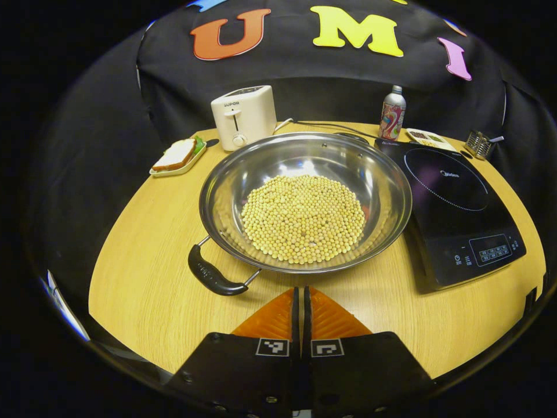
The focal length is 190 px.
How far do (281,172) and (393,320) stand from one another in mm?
287

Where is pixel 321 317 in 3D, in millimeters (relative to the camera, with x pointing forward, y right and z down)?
(97, 24, 78)

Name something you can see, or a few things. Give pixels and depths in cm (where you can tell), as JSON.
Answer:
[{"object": "induction cooktop", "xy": [459, 215], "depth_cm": 15.8}, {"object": "desk", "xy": [157, 302]}, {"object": "pot", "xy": [305, 200], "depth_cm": 26.5}]

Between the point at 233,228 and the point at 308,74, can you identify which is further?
the point at 308,74

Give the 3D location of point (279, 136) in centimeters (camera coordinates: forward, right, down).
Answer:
(28.7, -0.2, -13.7)

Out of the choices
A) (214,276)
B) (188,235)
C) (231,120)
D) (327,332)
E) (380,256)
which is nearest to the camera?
(327,332)

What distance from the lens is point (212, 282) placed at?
127 mm

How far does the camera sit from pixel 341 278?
0.603 feet

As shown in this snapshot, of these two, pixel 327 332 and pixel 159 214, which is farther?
pixel 159 214

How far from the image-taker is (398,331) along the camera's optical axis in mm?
121

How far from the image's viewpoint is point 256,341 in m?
0.068

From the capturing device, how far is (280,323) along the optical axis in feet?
0.306

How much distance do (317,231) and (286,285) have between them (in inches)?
3.40

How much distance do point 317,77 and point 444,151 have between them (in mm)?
459

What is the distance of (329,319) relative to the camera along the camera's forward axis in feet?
0.305

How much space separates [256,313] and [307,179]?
0.238m

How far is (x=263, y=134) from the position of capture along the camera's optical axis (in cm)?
39.4

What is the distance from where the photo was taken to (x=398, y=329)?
124 millimetres
